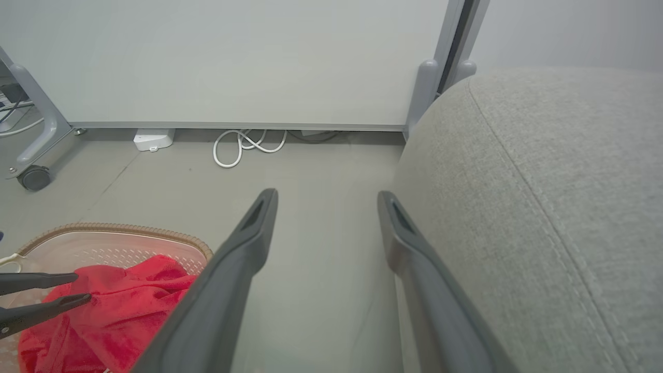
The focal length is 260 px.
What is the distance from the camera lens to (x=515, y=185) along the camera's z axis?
16.2 centimetres

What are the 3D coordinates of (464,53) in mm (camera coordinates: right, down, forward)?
(282, -272, 519)

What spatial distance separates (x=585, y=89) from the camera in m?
0.202

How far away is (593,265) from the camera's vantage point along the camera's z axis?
4.48 inches

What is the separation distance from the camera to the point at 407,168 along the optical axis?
32.1 centimetres

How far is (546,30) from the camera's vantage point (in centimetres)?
47.3

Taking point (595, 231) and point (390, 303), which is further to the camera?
point (390, 303)

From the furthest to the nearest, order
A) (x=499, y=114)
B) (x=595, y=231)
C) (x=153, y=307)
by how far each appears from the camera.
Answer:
(x=153, y=307) → (x=499, y=114) → (x=595, y=231)

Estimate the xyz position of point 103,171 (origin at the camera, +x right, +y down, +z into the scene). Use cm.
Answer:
(-60.2, -3.2, 65.3)

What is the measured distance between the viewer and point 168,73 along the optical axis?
56.9 cm

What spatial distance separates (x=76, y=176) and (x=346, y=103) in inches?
28.82

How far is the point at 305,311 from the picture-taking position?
424 mm

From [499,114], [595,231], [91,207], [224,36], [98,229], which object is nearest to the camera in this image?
[595,231]

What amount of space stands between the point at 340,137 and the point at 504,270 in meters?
0.639

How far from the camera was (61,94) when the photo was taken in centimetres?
61.2

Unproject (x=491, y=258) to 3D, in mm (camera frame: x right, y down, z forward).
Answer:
(100, 46, 154)

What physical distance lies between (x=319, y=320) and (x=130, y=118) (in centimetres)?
70.0

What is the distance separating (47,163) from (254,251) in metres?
0.975

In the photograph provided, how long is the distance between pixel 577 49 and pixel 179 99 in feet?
2.955

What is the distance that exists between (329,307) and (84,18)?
74.6cm

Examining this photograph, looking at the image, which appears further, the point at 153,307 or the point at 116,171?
the point at 116,171

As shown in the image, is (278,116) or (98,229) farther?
(278,116)

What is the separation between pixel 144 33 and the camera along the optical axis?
0.507 m
